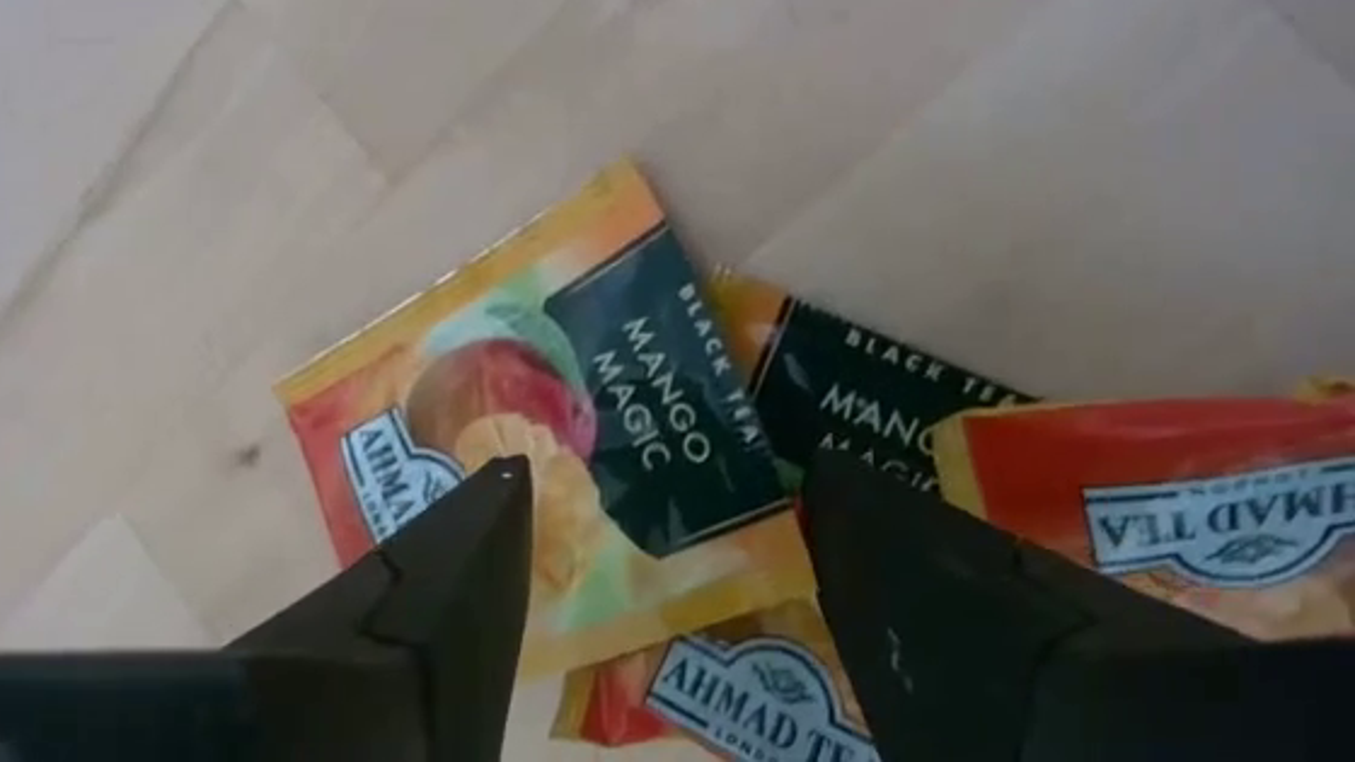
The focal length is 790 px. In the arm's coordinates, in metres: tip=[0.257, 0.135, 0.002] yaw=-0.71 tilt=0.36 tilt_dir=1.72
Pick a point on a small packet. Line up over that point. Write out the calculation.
Small packet: pixel (550, 361)
Where the gripper would land: (664, 464)
Error right in the picture ~ -0.017 m
Error up in the picture ~ 0.014 m
Picture right, in the arm's axes = (cos(yaw), sin(yaw)) = (cos(-0.71), sin(-0.71)) = (0.758, -0.652)
Picture up, in the arm's axes = (-sin(yaw), cos(yaw)) = (0.652, 0.758)
Move = error right * picture right + error up * picture up = -0.017 * (0.758, -0.652) + 0.014 * (0.652, 0.758) = (-0.004, 0.022) m
Goal = tip + move = (0.257, 0.135) + (-0.004, 0.022) = (0.253, 0.157) m
Distance to move = sqrt((-0.004)**2 + 0.022**2) = 0.022 m
Lined up before the move (within 0.02 m)? 0.022 >= 0.02, so no
